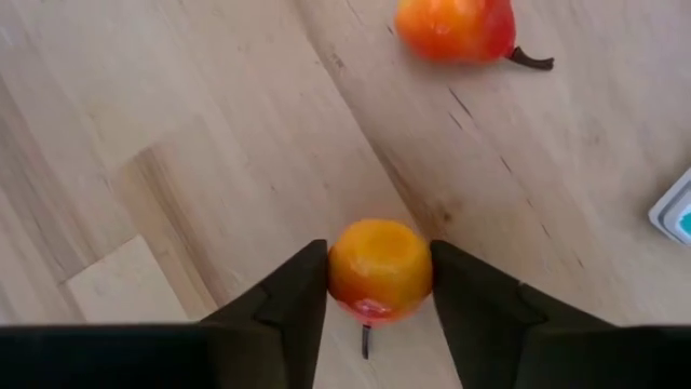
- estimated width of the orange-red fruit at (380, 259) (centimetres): 2.7
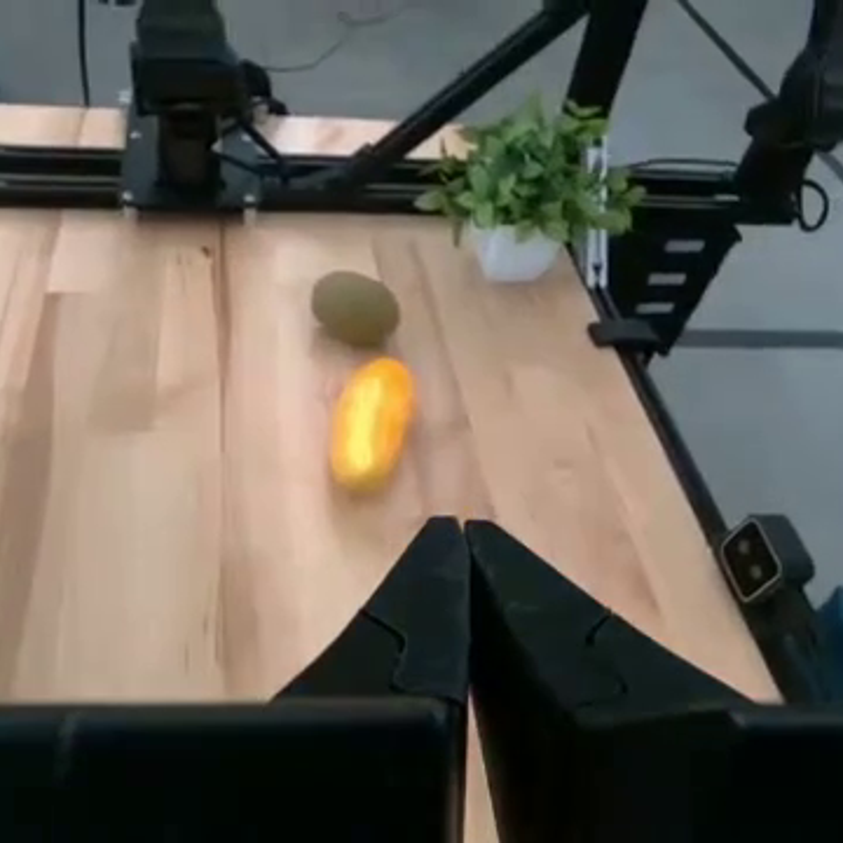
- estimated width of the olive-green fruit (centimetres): 7.0
